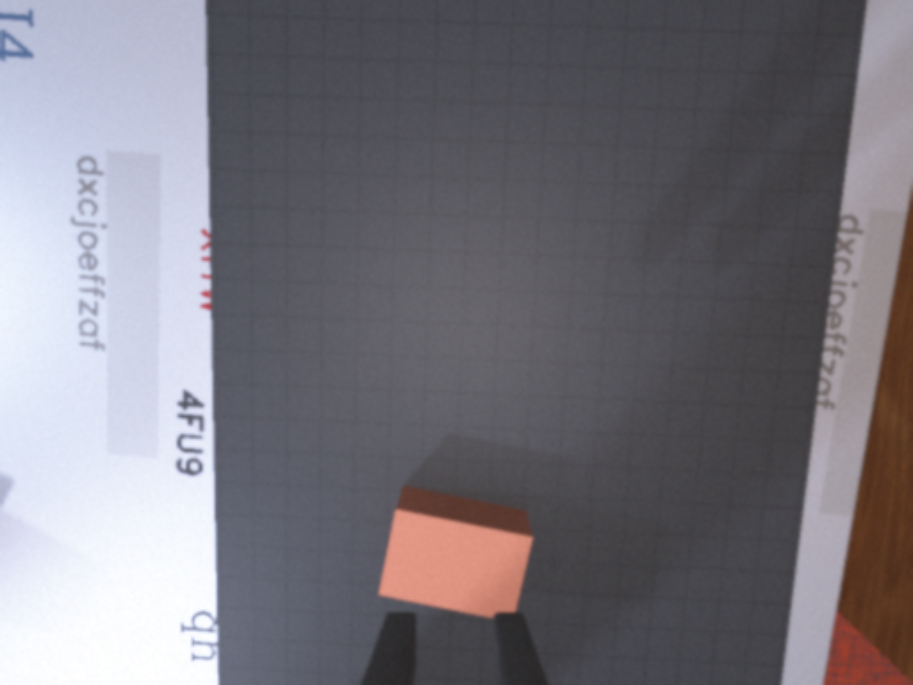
Q: Please check if the fingers are aligned to the block at column 457, row 553 within 30 mm.
A: Yes
Q: The block at column 457, row 553 — depth?
A: The block at column 457, row 553 sits 208 mm from the camera.
Q: Along the tool's pointing axis, how far past the tip is pixel column 421, row 482?
A: Moving straight along its axis, the tool tip reaches the level of pixel column 421, row 482 after 91 mm.
Q: Robot, how far up or down in your own frame do you need to shift to line up with pixel column 548, row 24?
A: Relative to where the jaws point in the wrist view, pixel column 548, row 24 is 168 mm up.
Q: Gripper needs to face pixel column 421, row 482. What's the shift across and up/down?
A: Pointing the fingers straight at pixel column 421, row 482 calls for a shift of 13 mm left and 3 mm up.
Q: Need depth of pixel column 728, row 100 from the camera.
A: Relative to the camera, pixel column 728, row 100 sits at a depth of 207 mm.
